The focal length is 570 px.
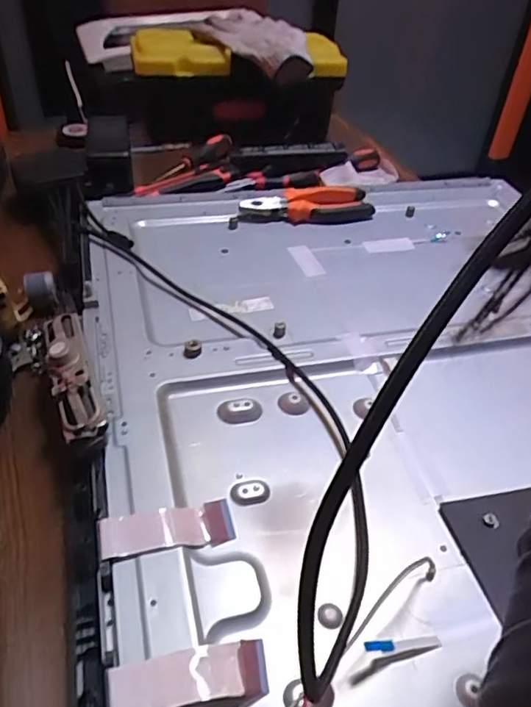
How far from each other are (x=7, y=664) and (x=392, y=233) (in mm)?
545

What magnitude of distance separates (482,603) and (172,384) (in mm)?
257

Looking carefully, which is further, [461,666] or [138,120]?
[138,120]

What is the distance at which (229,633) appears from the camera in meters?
0.31

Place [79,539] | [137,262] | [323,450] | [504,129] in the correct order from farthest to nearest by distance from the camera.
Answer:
[504,129]
[137,262]
[323,450]
[79,539]

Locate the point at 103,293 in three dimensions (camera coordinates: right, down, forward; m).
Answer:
(-0.146, -0.054, 0.513)

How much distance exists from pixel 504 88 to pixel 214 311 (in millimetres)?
2179

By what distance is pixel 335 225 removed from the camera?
2.133ft

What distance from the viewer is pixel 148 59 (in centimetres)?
73.0

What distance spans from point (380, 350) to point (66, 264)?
11.87 inches

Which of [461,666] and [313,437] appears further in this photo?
[313,437]

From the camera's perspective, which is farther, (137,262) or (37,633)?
(137,262)

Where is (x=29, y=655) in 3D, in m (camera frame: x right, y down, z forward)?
(-0.129, 0.165, 0.310)

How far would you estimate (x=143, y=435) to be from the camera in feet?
1.31

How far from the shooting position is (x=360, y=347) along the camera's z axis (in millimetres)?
493

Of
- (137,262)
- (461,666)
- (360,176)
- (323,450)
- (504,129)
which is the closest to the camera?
(461,666)

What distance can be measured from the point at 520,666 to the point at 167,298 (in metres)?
0.41

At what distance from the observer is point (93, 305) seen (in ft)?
1.60

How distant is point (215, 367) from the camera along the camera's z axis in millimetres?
458

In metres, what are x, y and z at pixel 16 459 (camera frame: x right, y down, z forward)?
(-0.178, 0.076, 0.407)

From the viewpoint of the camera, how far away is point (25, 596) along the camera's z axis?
1.098 ft

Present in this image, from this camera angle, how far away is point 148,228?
0.61 meters

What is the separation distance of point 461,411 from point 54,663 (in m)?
0.35
